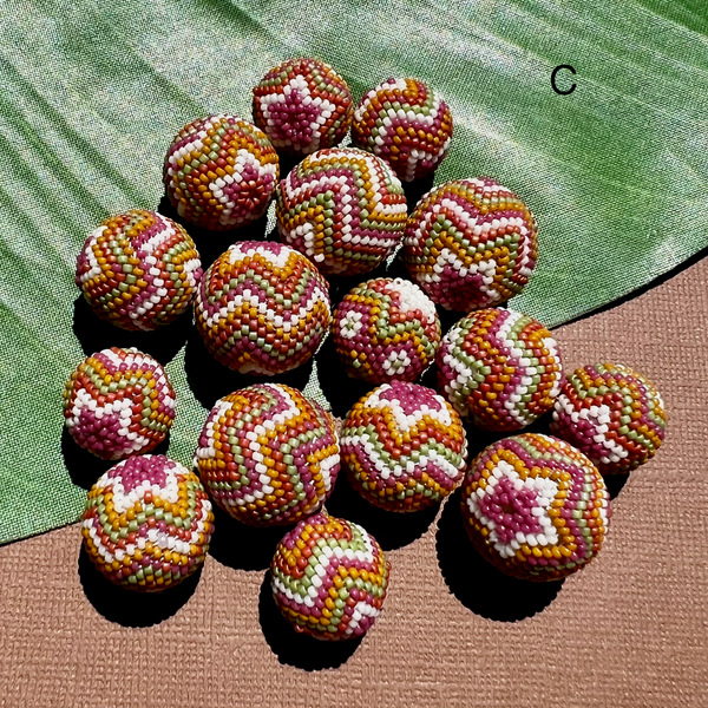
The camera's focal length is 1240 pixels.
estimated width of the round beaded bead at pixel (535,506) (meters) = 0.023
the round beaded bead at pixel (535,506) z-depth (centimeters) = 18.5
